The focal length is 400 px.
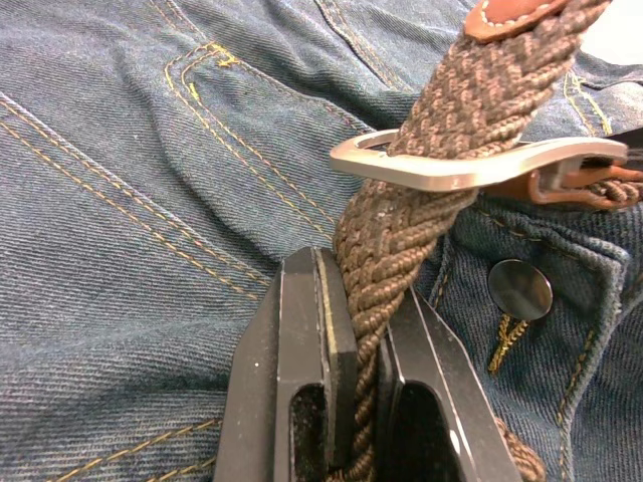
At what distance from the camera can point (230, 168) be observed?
0.122m

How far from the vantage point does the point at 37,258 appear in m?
0.095

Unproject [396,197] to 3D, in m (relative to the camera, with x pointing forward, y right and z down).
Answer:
(0.068, 0.013, -0.007)

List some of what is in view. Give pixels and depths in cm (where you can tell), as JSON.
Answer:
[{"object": "braided belt", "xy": [422, 132], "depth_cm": 7.1}, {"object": "silvery buckle", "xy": [452, 171]}]

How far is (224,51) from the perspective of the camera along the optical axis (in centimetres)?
16.7

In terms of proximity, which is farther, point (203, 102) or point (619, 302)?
point (203, 102)

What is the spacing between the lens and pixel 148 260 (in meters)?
0.101

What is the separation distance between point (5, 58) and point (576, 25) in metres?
0.169

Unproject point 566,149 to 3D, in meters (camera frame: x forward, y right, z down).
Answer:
(0.064, 0.040, -0.015)

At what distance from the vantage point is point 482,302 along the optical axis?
0.095 meters

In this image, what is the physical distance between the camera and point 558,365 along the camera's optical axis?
0.284ft

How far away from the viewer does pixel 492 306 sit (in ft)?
0.306

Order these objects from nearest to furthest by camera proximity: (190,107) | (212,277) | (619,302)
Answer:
1. (619,302)
2. (212,277)
3. (190,107)

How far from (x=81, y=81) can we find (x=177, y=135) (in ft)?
0.147

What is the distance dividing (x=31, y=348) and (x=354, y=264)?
69 millimetres

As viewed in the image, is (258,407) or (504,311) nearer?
(258,407)

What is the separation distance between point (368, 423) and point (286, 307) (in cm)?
2.3

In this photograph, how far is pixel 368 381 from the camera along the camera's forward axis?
0.063 metres
